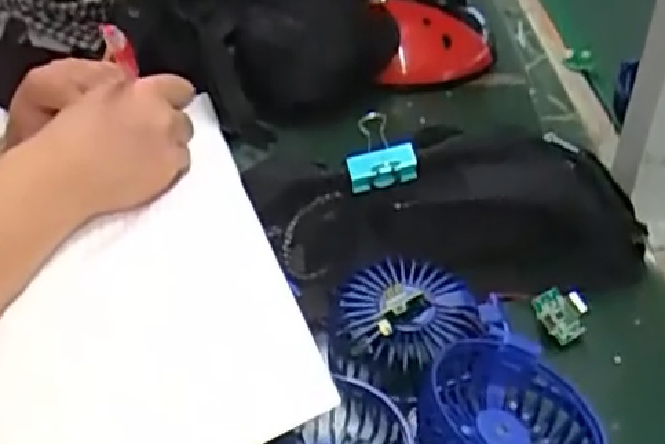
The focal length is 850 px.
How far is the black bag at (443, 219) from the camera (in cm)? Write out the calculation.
Endpoints: (272, 245), (629, 201)
True span: about 22.4 cm
Apparent span = sqrt((629 - 272)^2 + (245 - 201)^2) = 360 px
Distance from the camera = focal length * true span / apparent span = 850 * 22.4 / 360 = 52.9 cm
